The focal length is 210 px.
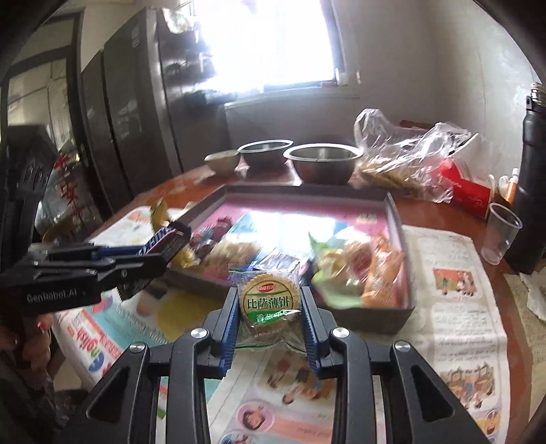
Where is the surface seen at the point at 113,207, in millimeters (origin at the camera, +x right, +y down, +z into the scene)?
(-1282, -258, 1347)

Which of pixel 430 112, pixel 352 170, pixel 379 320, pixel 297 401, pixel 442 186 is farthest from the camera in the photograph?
pixel 430 112

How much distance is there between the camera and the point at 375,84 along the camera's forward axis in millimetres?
916

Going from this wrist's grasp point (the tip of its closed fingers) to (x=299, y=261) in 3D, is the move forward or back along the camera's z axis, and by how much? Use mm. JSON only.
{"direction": "forward", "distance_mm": 69}

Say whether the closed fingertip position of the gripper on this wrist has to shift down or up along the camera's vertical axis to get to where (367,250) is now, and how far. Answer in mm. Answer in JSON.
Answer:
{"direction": "up", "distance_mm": 25}

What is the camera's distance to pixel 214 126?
118.9cm

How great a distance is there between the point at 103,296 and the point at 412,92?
164.4cm

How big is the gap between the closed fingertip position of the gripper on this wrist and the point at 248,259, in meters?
0.095

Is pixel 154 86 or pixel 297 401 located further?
pixel 154 86

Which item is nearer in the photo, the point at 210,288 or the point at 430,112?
the point at 210,288

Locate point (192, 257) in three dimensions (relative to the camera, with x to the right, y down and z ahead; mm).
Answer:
(-84, 19, 213)

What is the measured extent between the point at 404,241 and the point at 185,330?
247 mm

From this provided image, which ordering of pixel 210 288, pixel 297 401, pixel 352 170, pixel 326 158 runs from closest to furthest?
1. pixel 297 401
2. pixel 210 288
3. pixel 352 170
4. pixel 326 158

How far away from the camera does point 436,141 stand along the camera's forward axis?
22.5 cm

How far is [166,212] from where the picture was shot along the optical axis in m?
0.230

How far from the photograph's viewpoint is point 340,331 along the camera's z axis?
0.250 feet

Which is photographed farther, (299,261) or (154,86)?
(154,86)

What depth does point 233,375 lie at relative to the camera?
144mm

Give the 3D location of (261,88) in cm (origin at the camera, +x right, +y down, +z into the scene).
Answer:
(-6.6, -106.5, 120.8)

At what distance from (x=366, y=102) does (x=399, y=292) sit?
52.29 inches

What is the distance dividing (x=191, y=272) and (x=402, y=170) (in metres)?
0.382

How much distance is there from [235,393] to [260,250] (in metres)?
0.155

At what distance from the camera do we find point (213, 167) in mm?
585

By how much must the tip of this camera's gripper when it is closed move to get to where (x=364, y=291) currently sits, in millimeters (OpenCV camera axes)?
(78, 8, 32)

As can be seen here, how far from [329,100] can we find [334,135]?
245 mm

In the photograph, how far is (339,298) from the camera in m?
0.152

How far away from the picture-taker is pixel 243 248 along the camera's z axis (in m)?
0.225
